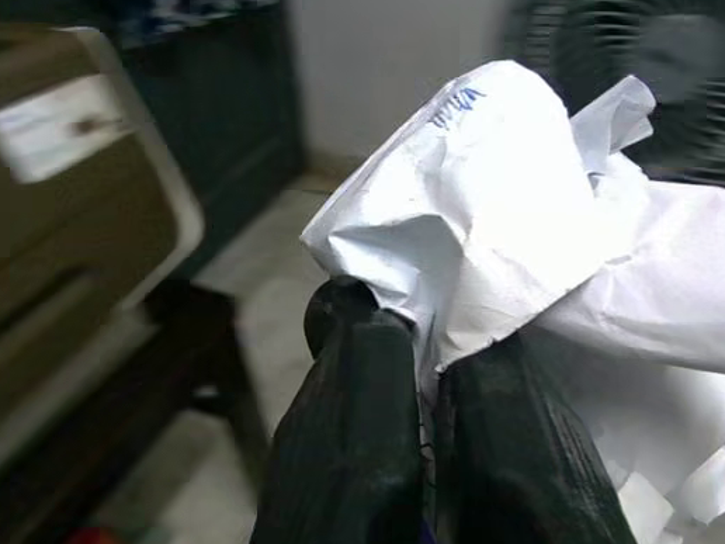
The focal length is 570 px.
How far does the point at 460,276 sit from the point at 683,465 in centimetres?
6.1

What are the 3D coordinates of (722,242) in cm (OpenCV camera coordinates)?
(4.8, -0.4, 7.6)

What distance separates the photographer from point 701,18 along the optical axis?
1.288 feet

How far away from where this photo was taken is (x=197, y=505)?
0.89 m

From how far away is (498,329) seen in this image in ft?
0.23

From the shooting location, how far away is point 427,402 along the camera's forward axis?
76 mm

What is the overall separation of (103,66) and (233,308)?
0.881ft

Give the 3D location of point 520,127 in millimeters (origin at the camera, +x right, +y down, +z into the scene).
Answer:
(24, -22, 86)

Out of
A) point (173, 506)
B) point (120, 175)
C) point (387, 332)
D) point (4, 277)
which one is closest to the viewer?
point (387, 332)

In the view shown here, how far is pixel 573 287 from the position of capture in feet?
0.24

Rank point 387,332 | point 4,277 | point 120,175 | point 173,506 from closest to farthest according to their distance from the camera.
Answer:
1. point 387,332
2. point 4,277
3. point 120,175
4. point 173,506

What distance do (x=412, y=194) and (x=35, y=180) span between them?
0.40m

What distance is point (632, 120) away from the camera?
0.11 meters

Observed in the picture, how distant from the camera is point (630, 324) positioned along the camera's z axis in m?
0.07

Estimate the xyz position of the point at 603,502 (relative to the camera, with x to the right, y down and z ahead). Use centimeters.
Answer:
(2.5, 2.4, 5.8)

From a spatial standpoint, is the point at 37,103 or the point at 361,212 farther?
the point at 37,103

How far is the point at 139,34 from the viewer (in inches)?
38.26

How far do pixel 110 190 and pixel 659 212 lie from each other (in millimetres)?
444

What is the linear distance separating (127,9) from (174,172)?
1.936ft

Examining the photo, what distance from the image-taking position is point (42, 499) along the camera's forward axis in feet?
1.46

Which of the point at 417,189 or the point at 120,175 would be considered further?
the point at 120,175

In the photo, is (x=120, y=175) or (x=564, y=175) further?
(x=120, y=175)

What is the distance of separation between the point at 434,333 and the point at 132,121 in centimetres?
46.3
